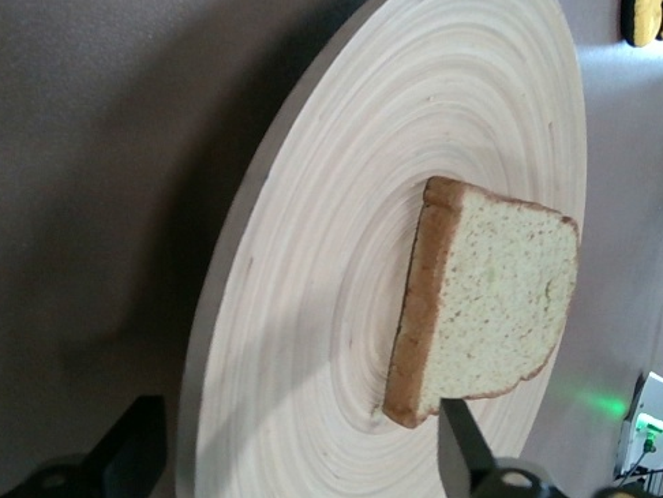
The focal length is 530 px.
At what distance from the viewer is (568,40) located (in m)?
0.267

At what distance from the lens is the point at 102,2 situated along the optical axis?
134mm

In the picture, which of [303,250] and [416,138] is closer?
[303,250]

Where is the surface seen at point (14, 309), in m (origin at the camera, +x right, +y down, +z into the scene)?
(-0.081, 0.015, 0.135)

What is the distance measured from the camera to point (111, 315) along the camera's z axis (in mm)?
156

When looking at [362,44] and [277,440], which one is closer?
[362,44]

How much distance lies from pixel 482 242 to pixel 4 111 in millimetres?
200

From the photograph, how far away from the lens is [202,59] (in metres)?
0.160

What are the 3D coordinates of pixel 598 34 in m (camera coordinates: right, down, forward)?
(0.225, -0.181, 0.437)

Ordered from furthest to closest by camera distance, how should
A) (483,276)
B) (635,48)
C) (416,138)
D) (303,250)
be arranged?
(635,48)
(483,276)
(416,138)
(303,250)

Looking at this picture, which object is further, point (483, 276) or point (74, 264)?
point (483, 276)

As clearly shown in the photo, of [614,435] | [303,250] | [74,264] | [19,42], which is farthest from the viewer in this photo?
[614,435]

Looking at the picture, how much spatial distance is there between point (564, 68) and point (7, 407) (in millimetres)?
287

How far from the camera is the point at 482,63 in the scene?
0.747 ft

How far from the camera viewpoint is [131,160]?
0.150m

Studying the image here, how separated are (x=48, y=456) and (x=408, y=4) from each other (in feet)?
0.557

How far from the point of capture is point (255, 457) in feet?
0.551

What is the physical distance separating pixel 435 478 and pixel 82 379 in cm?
22.5

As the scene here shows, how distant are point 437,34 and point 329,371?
13.5cm

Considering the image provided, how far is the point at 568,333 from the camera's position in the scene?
0.566 metres

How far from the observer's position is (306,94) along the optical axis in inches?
5.25

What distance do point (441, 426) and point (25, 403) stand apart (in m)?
0.113

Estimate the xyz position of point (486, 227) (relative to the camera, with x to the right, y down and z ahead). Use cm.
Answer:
(7.4, -1.0, 25.2)
